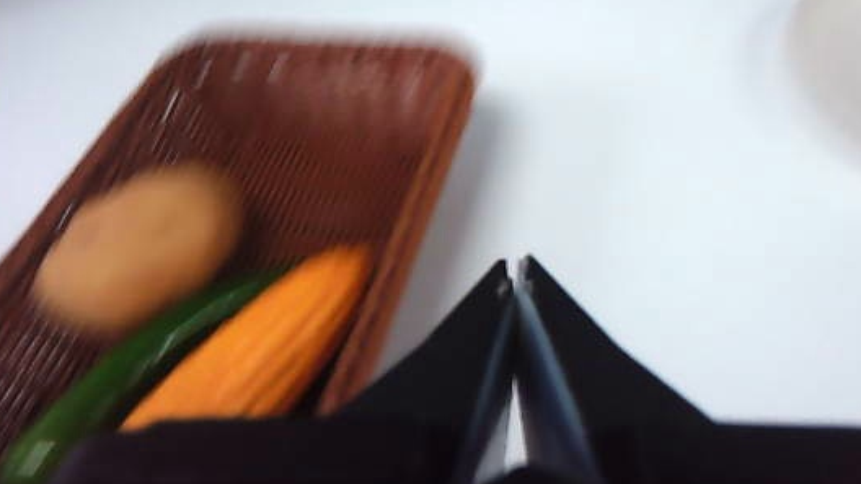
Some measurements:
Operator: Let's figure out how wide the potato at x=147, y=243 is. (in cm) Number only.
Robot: 6.0
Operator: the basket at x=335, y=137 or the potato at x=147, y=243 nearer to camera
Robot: potato
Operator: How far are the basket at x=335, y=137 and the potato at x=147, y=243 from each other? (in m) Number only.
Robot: 0.139
